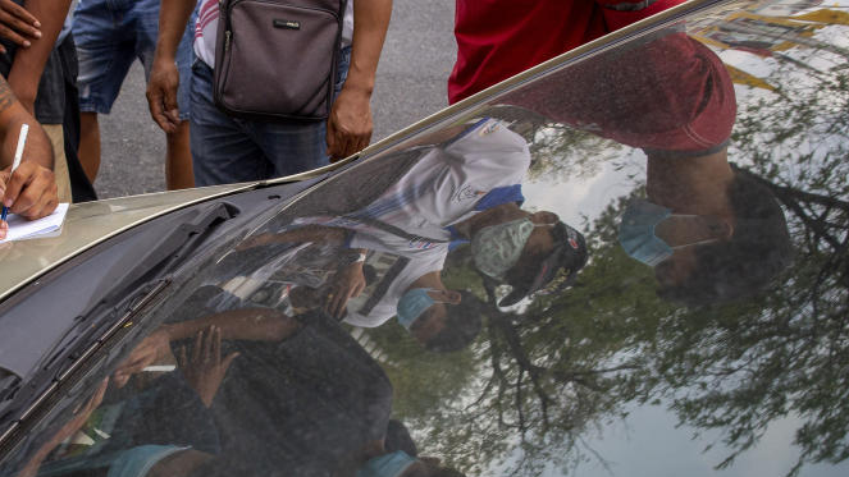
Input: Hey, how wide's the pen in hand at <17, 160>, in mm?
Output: 9 mm
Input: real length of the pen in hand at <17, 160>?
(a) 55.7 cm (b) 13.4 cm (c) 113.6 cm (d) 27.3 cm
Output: (b)
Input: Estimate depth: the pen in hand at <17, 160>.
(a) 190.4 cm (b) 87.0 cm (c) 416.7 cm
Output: (a)
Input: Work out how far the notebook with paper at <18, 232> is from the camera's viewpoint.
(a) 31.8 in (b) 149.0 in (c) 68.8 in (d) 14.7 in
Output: (c)
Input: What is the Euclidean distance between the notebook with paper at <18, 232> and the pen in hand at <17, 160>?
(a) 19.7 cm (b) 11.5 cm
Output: (a)
